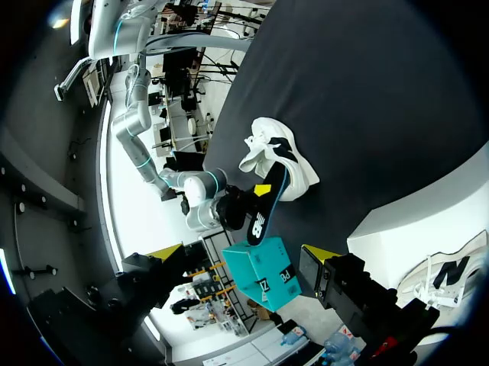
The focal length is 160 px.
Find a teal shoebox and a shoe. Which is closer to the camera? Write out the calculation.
Teal shoebox: at (262, 270), depth ≈ 53.4 cm
Shoe: at (270, 144), depth ≈ 41.8 cm
Comparison: 41.8 < 53.4
Closer to the camera: shoe
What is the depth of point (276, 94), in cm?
43.8
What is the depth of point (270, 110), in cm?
48.0
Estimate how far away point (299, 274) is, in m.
0.553
